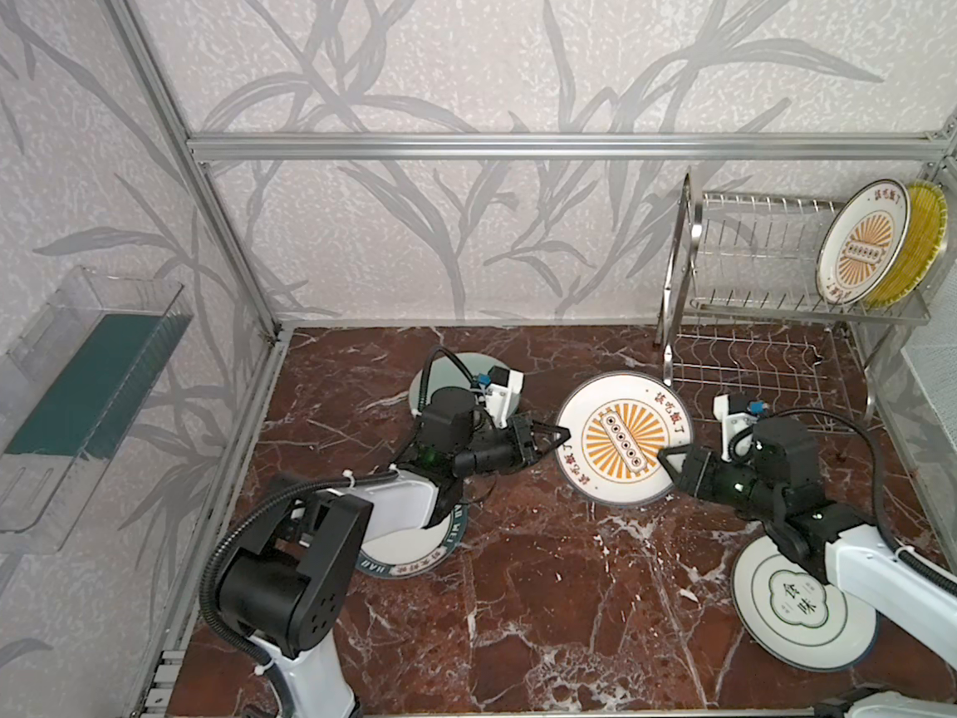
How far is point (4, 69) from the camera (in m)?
0.660
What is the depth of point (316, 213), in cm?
107.9
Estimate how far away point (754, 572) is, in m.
0.904
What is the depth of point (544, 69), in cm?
89.9
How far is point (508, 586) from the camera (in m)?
0.897
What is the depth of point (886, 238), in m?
0.820
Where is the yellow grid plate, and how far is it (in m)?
(929, 215), 0.807 m
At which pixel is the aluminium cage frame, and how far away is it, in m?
(200, 148), 0.961 m
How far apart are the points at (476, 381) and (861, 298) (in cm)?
53.5
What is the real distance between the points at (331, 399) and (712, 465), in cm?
69.9
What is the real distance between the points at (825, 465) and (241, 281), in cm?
109.4
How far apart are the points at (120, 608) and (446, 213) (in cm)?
77.8
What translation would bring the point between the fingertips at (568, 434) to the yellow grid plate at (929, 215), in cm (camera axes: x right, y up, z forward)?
47.1, 29.6, -8.2
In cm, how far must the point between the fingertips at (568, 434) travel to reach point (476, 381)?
15.4
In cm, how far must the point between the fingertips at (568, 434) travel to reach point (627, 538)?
20.1
